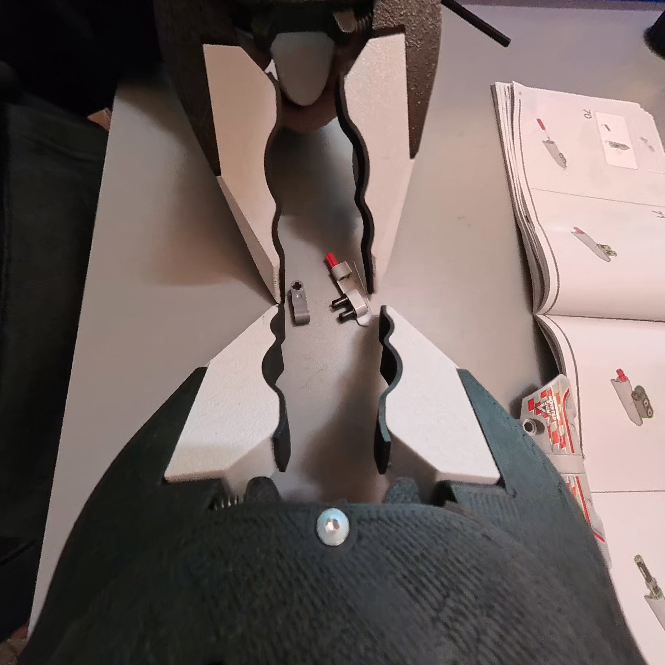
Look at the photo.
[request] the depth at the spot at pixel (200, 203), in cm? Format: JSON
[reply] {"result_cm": 17.0}
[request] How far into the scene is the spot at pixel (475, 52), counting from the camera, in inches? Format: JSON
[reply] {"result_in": 9.2}
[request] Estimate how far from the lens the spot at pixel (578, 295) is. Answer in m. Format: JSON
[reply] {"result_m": 0.161}
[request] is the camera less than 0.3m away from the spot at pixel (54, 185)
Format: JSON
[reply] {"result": true}
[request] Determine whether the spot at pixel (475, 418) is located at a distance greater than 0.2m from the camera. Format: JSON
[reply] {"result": false}
